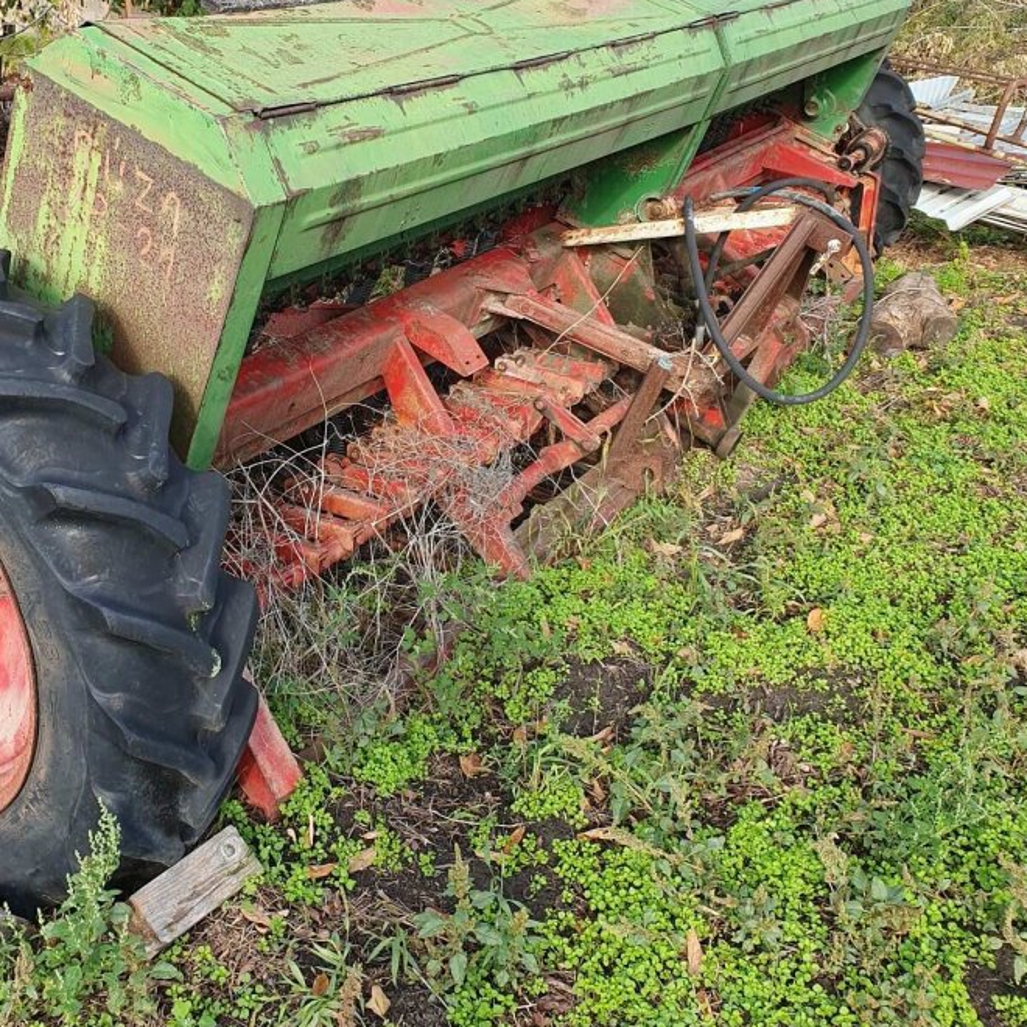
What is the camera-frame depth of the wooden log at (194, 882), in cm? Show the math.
Edges: (133, 931), (248, 846)
Actual size across the view ≈ 26.4 cm
Size in pixels = √((248 - 133)² + (931 - 846)²) = 143 px
Focal length ≈ 1200 px
Distance = focal length · actual size / size in pixels = 1200 · 26.4 / 143 = 221.5 cm
